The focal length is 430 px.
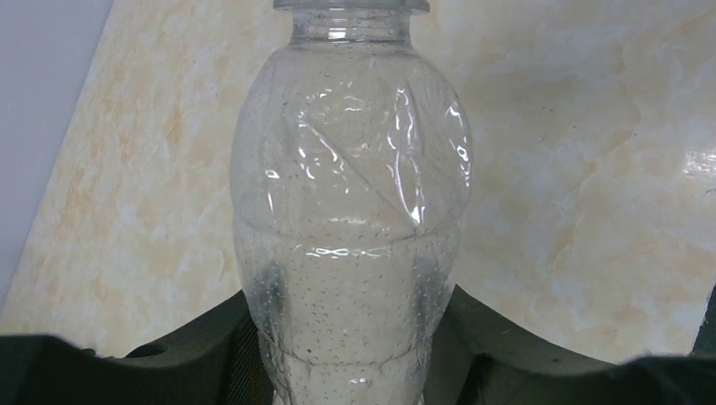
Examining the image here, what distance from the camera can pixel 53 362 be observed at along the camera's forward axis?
0.105ft

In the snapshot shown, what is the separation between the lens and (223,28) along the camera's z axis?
441 millimetres

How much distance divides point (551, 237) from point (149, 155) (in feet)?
1.340

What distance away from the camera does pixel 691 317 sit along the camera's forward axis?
0.639 feet

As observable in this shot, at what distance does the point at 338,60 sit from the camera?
0.269 ft

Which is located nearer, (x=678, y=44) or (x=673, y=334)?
(x=673, y=334)

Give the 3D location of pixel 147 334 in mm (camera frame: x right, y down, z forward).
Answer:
(-199, 125, 399)

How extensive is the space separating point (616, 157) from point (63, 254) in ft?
1.919

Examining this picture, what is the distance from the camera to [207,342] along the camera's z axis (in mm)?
77

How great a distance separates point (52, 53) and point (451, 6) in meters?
0.540

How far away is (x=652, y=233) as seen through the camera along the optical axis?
210 millimetres

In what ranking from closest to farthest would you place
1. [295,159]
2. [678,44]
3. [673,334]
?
[295,159] → [673,334] → [678,44]

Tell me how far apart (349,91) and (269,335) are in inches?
2.03

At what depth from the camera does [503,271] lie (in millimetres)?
242

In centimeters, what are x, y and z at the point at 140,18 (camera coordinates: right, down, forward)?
(-27.7, -23.4, 54.4)

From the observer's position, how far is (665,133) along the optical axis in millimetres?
216

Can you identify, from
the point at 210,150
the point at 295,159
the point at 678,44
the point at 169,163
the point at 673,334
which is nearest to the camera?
the point at 295,159

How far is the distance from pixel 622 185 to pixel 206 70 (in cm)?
38.6

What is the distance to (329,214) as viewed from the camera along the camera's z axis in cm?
7.7

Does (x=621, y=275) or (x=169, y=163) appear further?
(x=169, y=163)

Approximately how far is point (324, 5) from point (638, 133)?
0.207m

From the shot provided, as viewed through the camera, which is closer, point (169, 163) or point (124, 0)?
point (169, 163)

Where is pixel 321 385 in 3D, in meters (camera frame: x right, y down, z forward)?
(-0.008, 0.037, 0.087)
